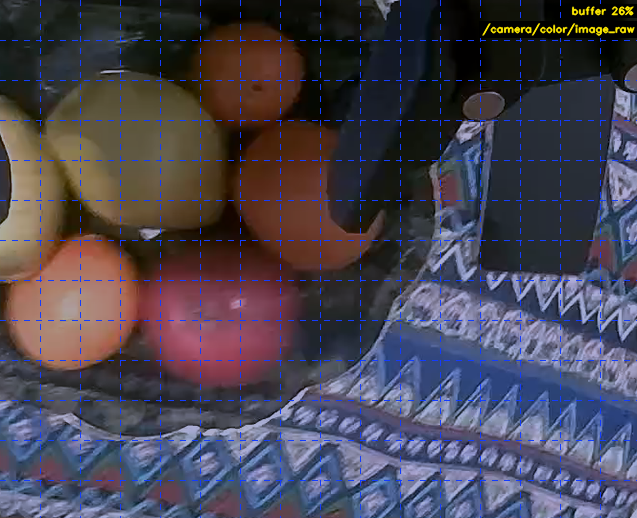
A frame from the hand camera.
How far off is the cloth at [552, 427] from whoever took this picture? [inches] ~13.6 inches
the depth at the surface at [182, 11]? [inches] ~9.7 inches
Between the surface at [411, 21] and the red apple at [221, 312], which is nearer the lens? the surface at [411, 21]
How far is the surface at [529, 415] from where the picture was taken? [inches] ~13.5 inches
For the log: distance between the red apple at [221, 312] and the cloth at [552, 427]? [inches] ~9.2 inches
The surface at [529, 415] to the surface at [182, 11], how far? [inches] ~11.6 inches
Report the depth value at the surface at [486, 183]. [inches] ~11.6 inches
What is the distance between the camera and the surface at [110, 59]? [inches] ~9.8 inches
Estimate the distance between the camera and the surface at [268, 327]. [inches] ~9.6 inches
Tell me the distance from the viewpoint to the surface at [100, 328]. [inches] ~9.3 inches
